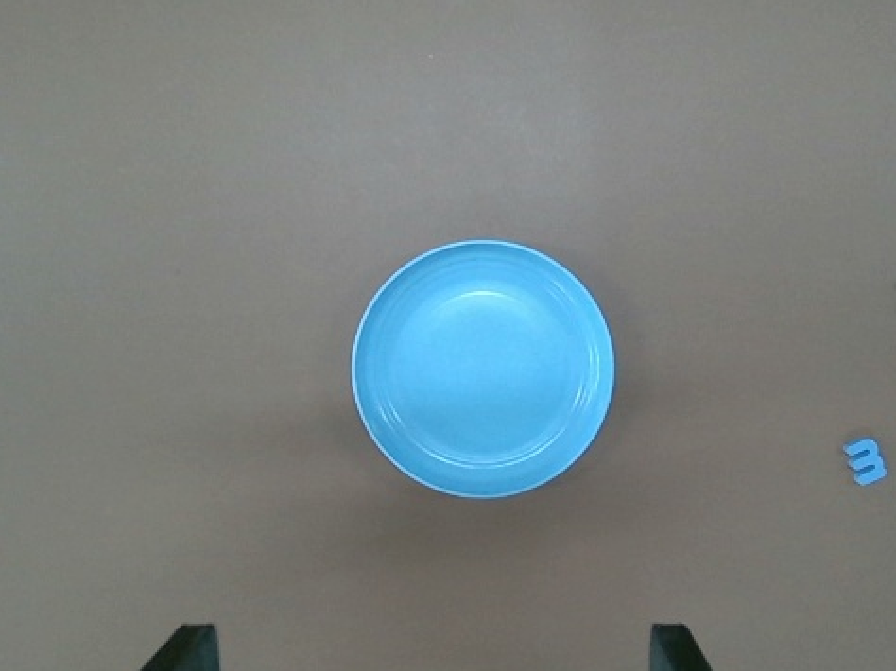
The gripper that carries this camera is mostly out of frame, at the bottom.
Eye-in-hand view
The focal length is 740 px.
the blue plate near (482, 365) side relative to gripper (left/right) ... right
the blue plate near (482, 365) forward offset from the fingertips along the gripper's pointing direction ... 410 mm
